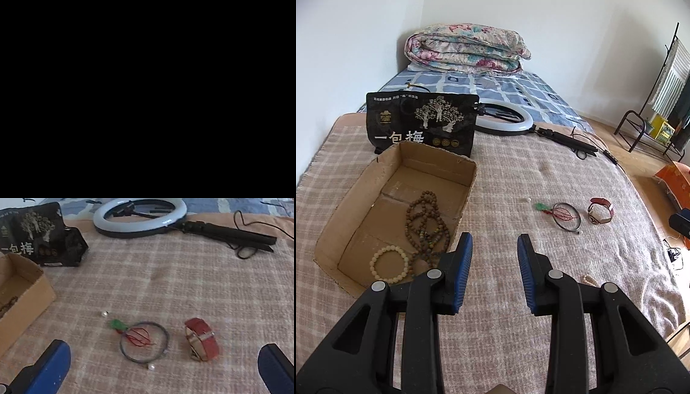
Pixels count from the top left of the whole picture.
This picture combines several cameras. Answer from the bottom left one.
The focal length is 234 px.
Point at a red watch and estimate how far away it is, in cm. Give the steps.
Position in the image: (202, 341)
Edge pixels: (193, 317), (209, 361)
Size in the image = sqrt((209 - 193)**2 + (361 - 317)**2) = 47 px
Physical size ~ 5.8 cm
Distance = focal length * physical size / size in the image = 234 * 5.8 / 47 = 28.9 cm
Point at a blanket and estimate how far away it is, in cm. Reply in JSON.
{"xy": [198, 276], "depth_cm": 42.2}
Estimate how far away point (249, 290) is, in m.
0.382
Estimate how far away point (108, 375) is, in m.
0.289
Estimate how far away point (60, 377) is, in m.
0.092
